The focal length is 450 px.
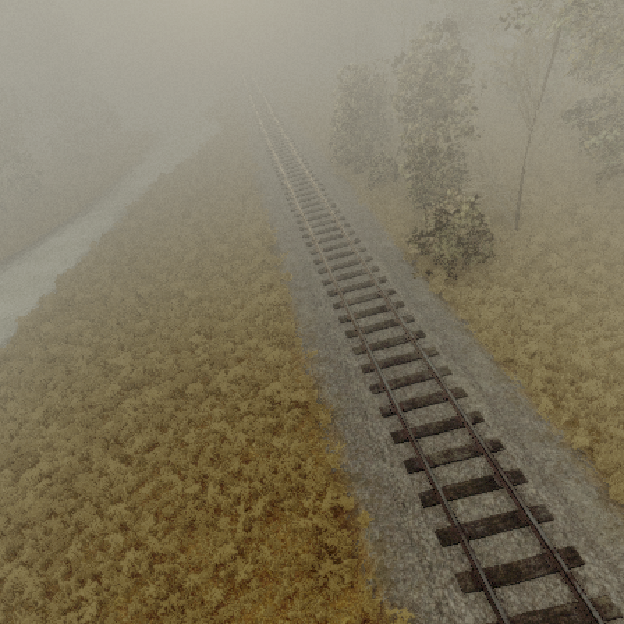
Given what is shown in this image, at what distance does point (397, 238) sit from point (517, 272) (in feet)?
17.6

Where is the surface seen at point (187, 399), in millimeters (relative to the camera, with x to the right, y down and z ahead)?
(-4708, 3286, 16127)

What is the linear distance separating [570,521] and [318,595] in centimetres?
580

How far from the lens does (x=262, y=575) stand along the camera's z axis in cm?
1044

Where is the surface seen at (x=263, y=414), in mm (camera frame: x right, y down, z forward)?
(-1663, 3492, 14762)

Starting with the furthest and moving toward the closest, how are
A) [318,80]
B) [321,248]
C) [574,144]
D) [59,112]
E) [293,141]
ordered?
1. [318,80]
2. [59,112]
3. [293,141]
4. [574,144]
5. [321,248]

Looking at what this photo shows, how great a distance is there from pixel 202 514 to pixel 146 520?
1.63 meters

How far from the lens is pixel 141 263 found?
25186mm

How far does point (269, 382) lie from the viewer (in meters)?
15.6

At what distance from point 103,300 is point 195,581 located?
1725 cm

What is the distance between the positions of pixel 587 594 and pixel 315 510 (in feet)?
19.5

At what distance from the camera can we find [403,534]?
33.8 feet

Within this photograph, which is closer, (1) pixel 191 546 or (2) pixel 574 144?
(1) pixel 191 546

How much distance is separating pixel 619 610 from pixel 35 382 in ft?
65.7

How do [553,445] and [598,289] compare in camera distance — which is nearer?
[553,445]

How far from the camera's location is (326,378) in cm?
1514

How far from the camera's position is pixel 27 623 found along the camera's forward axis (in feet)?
31.7

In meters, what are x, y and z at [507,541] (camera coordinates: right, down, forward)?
(4.20, 4.99, 9.73)

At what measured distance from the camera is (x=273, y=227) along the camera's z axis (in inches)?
1035

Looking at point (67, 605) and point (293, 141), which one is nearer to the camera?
point (67, 605)

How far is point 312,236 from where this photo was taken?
2324 centimetres

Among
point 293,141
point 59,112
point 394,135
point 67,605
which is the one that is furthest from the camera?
point 59,112
